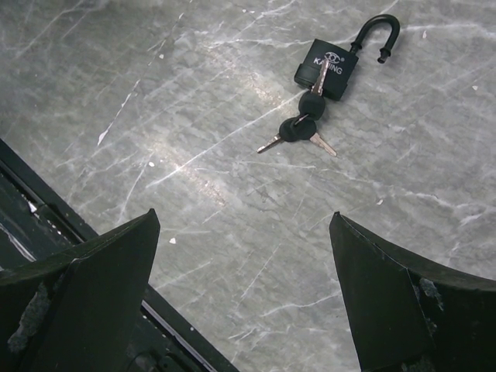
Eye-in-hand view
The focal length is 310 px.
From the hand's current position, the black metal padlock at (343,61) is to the right.
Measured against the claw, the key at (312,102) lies right.
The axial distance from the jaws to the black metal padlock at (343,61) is 0.226 m.
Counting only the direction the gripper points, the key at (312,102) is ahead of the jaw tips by 0.196 m.
